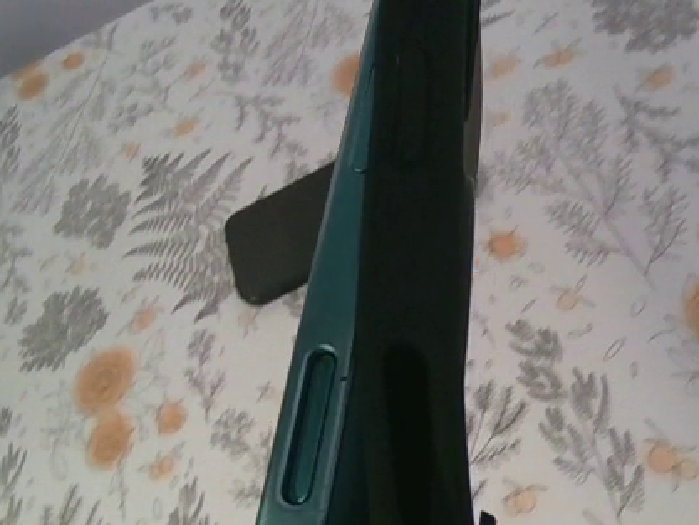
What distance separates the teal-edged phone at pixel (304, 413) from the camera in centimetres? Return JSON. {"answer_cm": 8.0}
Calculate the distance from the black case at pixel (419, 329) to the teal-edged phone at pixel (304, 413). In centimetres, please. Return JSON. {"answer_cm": 1.6}
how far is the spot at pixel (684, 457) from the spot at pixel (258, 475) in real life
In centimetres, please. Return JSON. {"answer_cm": 19.9}
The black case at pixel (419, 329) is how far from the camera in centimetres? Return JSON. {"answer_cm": 7.8}
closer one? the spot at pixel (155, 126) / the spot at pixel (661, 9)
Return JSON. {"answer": "spot at pixel (661, 9)"}
